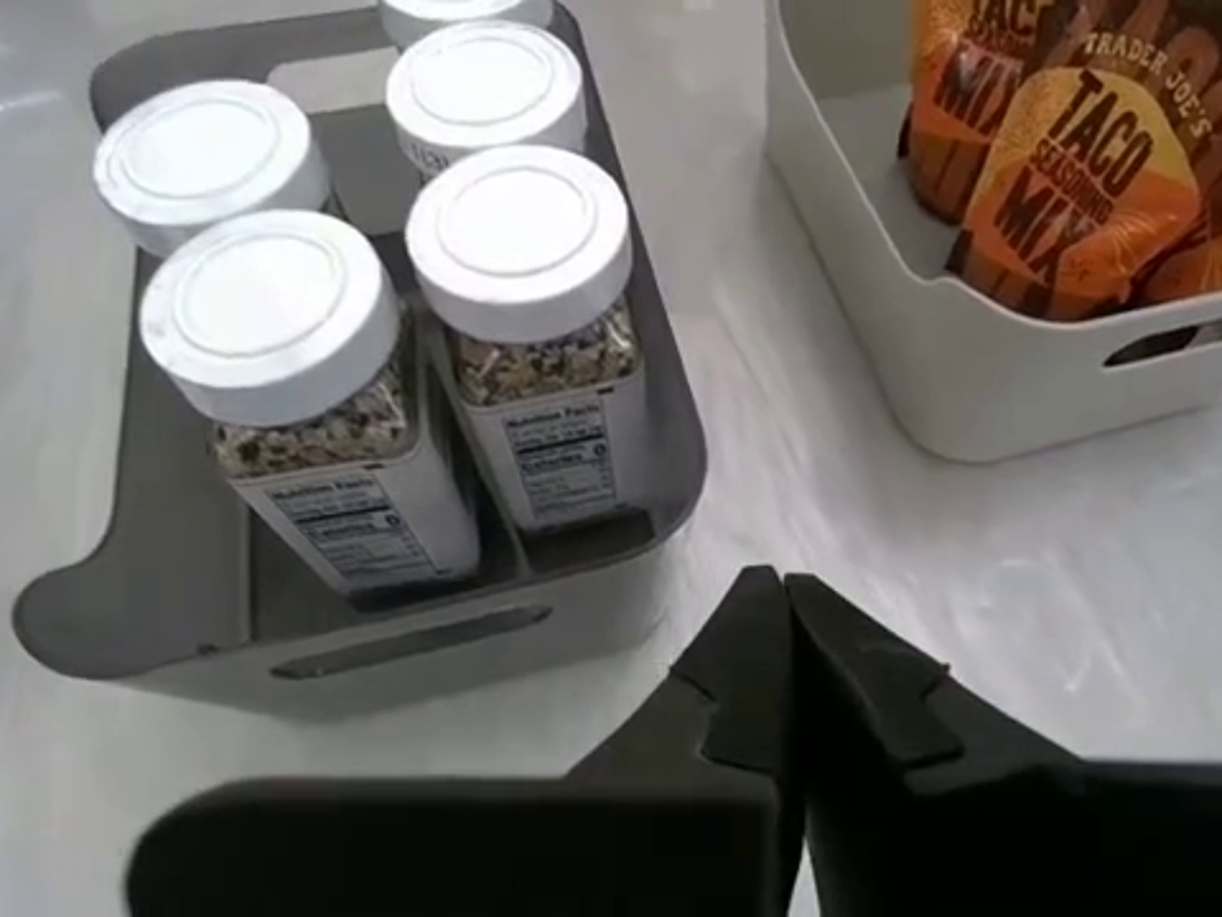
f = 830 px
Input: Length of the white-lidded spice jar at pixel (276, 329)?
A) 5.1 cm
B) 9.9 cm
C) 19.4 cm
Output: B) 9.9 cm
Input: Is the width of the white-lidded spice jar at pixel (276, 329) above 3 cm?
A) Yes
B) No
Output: A) Yes
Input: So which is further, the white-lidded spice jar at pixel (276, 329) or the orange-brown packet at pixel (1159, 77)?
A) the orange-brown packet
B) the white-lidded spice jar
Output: A) the orange-brown packet
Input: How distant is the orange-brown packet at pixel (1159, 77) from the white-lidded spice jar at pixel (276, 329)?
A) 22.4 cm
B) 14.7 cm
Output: A) 22.4 cm
